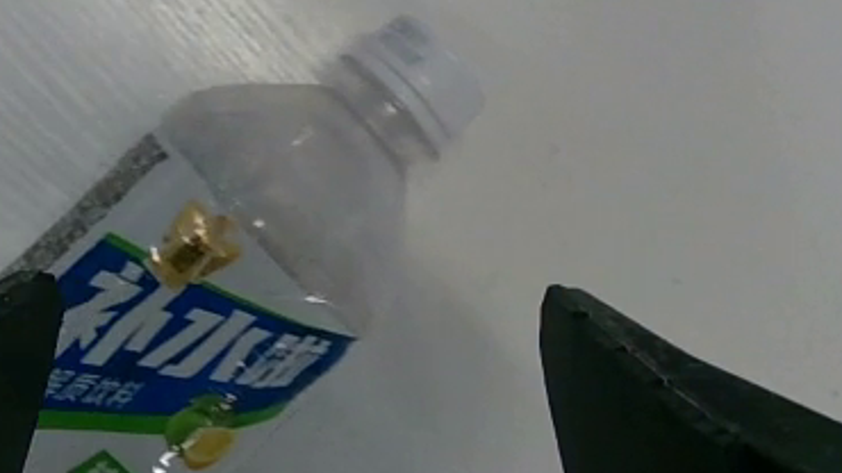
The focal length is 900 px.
Prompt: If the white cap seen at [438, 92] had been mistakenly moved to exactly where the bottle seen at [226, 262] is, which way would it need to go back in the image, left or right?
Response: Right

Prompt: Sweeping your eyes right to left across the picture, which one do you see second, the bottle seen at [226, 262] or the white cap seen at [438, 92]?
Response: The bottle

